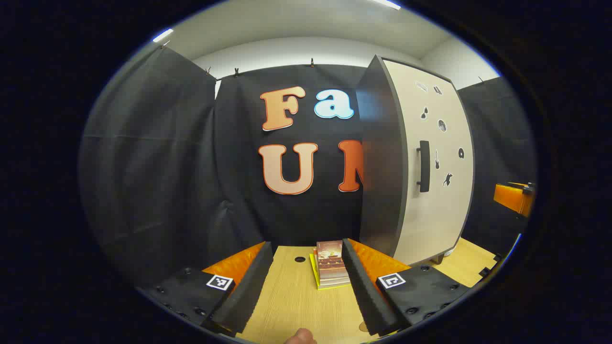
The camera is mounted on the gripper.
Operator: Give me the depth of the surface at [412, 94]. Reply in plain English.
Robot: The camera sees the surface at [412, 94] at a depth of 312 mm.
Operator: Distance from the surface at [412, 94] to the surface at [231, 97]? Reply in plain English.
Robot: The straight-line distance between the surface at [231, 97] and the surface at [412, 94] is 969 mm.
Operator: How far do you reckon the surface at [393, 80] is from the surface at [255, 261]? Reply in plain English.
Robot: The surface at [393, 80] and the surface at [255, 261] sit about 532 mm from each other.
